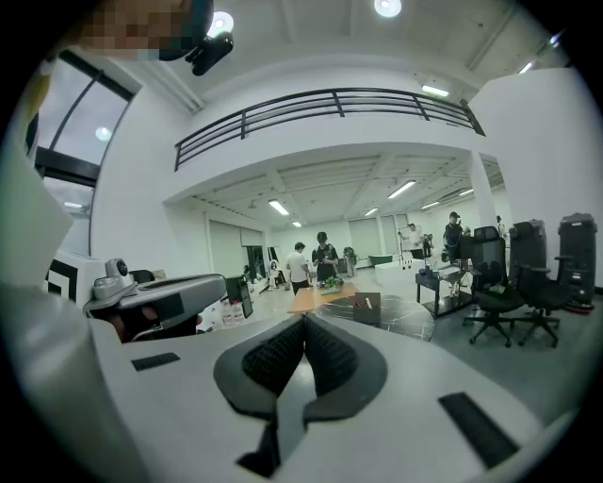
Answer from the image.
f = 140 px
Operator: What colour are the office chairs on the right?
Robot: Black.
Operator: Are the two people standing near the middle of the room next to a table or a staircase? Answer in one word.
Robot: Table
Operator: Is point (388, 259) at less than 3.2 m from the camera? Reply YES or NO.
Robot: NO
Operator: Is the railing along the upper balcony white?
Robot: No, it's black.
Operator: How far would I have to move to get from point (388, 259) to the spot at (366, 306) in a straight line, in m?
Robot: approx. 5.18 m
